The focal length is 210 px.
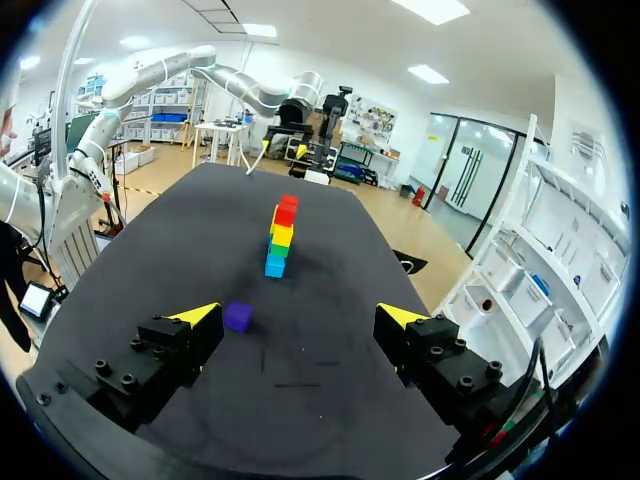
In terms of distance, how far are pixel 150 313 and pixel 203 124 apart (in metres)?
2.784

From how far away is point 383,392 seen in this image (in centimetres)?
21.4

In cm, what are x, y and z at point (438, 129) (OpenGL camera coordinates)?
(305.5, 241.3, -377.7)

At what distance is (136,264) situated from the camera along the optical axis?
280 millimetres

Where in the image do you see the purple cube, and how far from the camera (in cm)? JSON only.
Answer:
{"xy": [239, 317], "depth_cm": 24.5}

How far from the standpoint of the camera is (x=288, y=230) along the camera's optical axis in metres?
0.345

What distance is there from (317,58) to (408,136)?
2.745 metres

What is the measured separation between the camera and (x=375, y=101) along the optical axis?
384.4cm

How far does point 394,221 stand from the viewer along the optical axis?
303.5 cm

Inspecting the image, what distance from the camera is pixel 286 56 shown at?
3252 mm

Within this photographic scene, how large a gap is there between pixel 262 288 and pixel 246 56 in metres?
4.870

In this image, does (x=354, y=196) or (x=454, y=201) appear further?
(x=454, y=201)

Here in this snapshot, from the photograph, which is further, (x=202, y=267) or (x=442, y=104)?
(x=442, y=104)

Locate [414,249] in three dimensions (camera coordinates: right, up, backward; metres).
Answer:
(1.376, -0.207, -2.457)

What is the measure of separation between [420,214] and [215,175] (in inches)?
159.44

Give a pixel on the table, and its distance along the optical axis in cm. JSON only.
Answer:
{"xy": [336, 284], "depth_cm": 38.7}

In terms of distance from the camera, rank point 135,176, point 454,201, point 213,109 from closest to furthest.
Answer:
point 135,176 < point 454,201 < point 213,109

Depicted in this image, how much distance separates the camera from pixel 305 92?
0.562 meters

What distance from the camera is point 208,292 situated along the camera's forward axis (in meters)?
0.294
